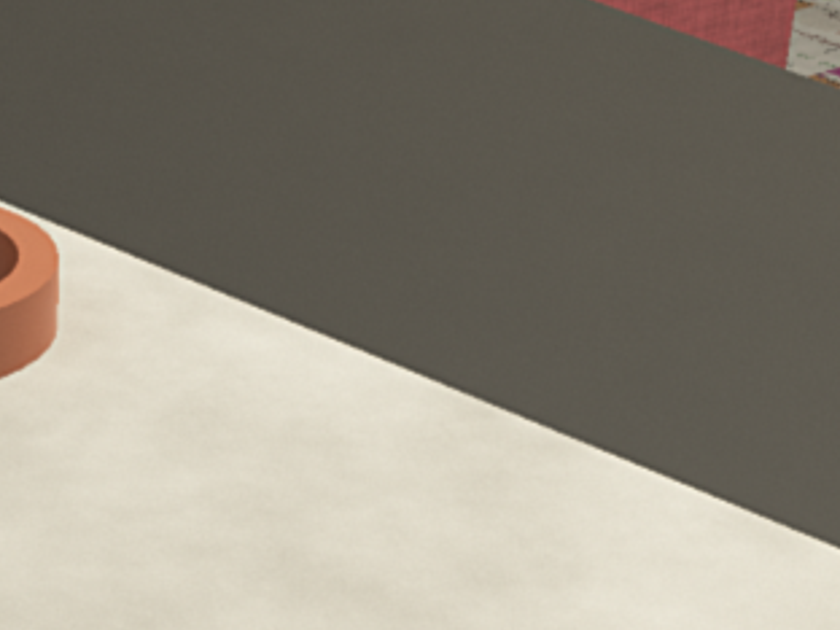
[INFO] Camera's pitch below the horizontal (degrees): 25 deg
